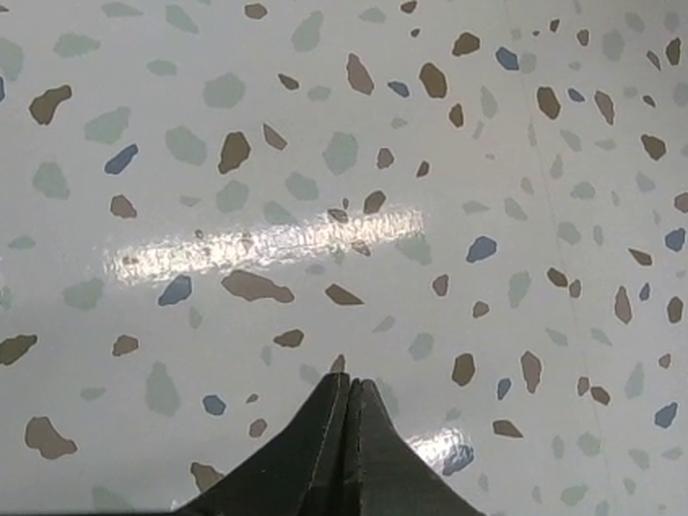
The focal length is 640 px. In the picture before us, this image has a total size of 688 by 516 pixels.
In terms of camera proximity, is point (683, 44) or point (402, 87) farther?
point (683, 44)

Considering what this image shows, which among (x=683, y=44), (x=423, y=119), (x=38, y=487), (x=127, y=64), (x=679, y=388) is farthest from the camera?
(x=683, y=44)

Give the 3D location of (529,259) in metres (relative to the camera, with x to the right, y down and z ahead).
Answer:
(0.097, 0.001, 0.325)

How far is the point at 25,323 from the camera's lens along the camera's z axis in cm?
24.4

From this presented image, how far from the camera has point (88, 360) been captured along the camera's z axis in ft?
0.816

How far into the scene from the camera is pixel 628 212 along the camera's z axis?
1.157 feet

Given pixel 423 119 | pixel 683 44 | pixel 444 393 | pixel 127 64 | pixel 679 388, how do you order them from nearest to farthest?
pixel 127 64, pixel 444 393, pixel 423 119, pixel 679 388, pixel 683 44

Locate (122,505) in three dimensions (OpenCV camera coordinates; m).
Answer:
(-0.085, 0.096, 0.246)

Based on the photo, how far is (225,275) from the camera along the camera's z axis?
0.271 metres

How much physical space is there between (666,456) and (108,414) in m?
0.287

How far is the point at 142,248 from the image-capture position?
0.262 meters

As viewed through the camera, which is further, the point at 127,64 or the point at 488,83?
the point at 488,83

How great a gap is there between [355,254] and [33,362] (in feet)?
0.452

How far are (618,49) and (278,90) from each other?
212mm

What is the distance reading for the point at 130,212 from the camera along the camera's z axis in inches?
10.36

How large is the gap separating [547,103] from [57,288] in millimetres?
260

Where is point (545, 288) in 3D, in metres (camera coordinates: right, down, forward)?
(0.106, 0.016, 0.325)

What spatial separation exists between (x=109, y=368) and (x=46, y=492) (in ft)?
0.162

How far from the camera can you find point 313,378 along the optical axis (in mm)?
277

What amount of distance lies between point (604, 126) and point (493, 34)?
83mm

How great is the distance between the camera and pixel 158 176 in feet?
0.883

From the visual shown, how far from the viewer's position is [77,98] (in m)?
0.264

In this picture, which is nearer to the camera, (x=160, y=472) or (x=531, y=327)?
(x=160, y=472)
